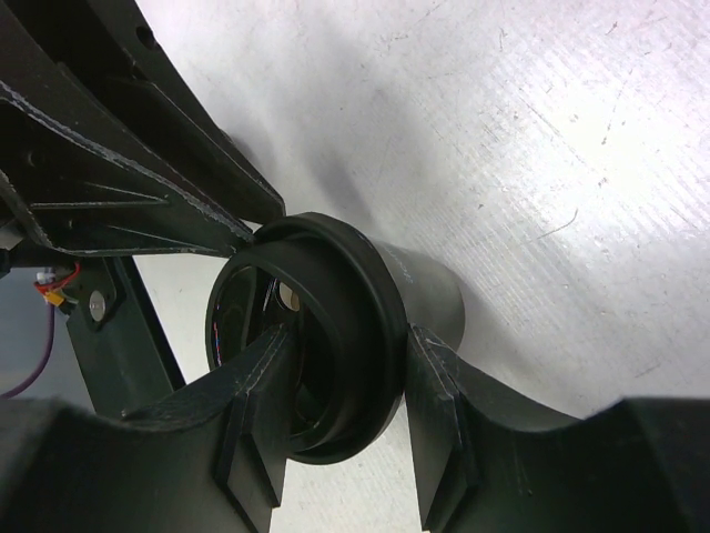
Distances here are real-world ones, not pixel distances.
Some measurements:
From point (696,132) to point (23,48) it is 228 mm.
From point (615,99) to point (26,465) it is 217 mm.
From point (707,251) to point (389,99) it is 163 mm.
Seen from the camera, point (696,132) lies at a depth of 166 mm.
